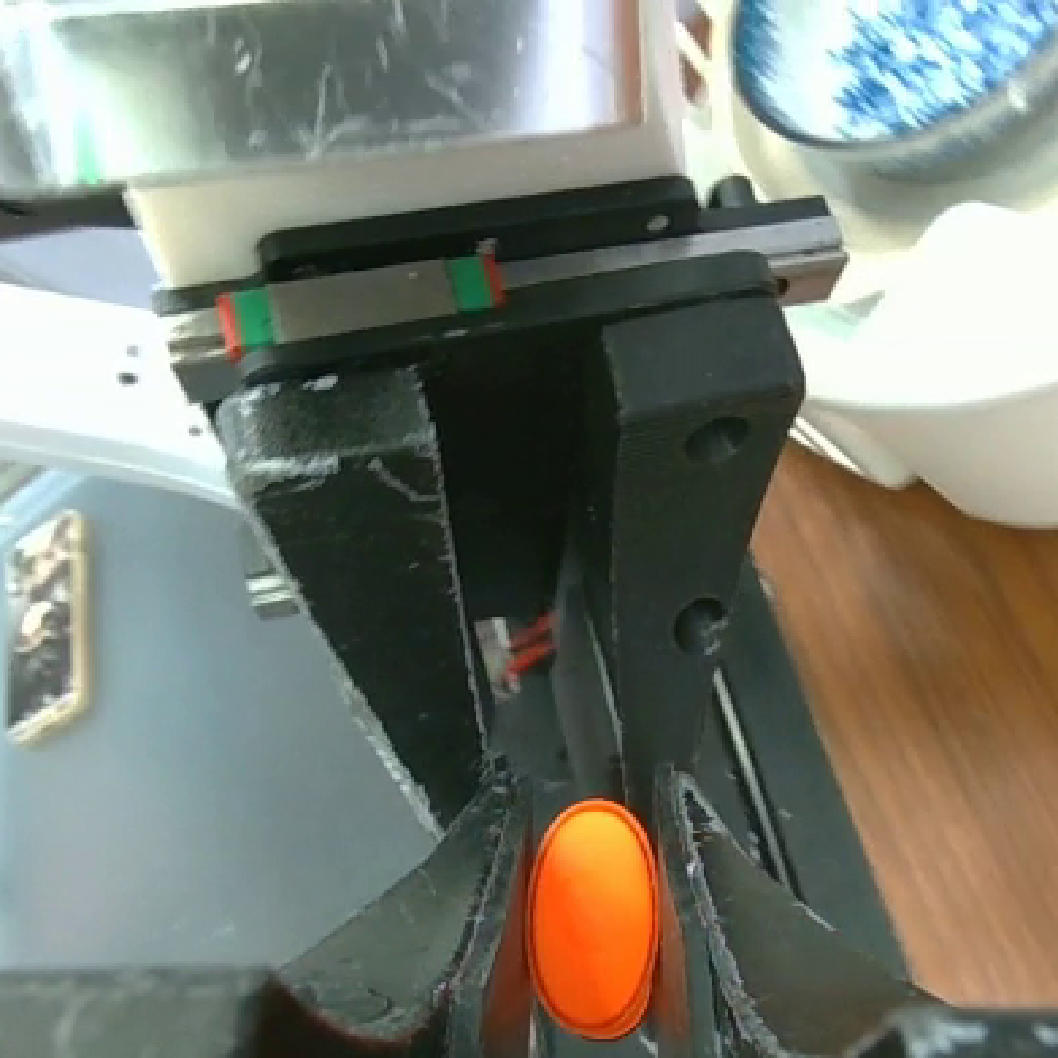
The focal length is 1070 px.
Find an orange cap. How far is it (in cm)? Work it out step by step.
Position in the image: (591, 891)
Edge pixels: (591, 802), (591, 1037)
Size in the image = 1037 - 802 = 235 px
Actual size ≈ 2.6 cm
Distance from the camera = focal length * actual size / size in the image = 1070 * 2.6 / 235 = 11.8 cm
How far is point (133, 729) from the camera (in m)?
0.624
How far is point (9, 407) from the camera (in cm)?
33.8
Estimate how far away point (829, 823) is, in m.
0.393
